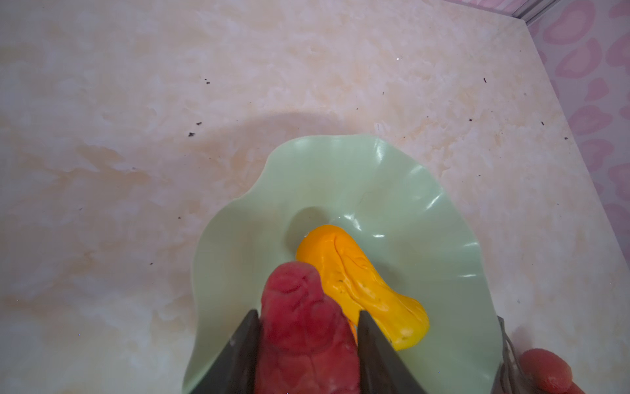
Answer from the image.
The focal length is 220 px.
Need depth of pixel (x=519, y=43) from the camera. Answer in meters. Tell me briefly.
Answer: The camera sees pixel (x=519, y=43) at a depth of 0.435 meters.
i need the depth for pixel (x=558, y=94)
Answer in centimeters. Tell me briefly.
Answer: The camera is separated from pixel (x=558, y=94) by 47.7 centimeters.
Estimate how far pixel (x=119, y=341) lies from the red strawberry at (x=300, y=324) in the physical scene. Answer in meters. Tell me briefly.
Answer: The estimated distance from pixel (x=119, y=341) to the red strawberry at (x=300, y=324) is 0.147 meters.
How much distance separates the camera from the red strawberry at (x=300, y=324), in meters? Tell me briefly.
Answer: The distance from the camera to the red strawberry at (x=300, y=324) is 0.077 meters.
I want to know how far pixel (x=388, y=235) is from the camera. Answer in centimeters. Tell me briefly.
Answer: Relative to the camera, pixel (x=388, y=235) sits at a depth of 21.7 centimeters.
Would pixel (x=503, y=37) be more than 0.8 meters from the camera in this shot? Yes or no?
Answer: No.
